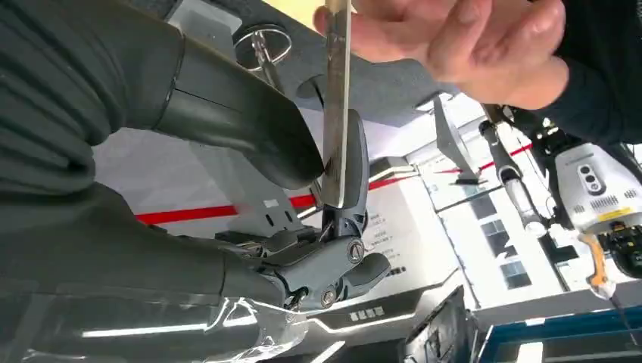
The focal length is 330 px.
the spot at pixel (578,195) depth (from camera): 1.42 metres
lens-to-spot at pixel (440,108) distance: 3.30 metres
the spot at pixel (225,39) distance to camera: 1.36 metres
